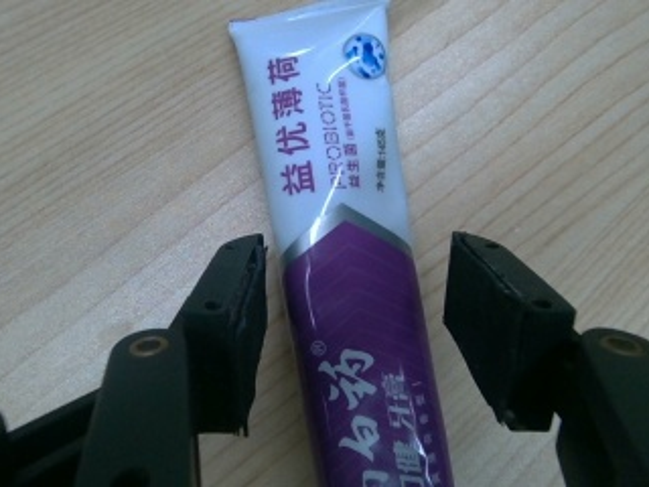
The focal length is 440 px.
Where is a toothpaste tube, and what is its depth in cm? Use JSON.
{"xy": [311, 47], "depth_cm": 11.5}
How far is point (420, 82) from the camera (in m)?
0.132
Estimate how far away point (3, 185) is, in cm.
12.3
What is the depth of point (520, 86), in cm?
13.4
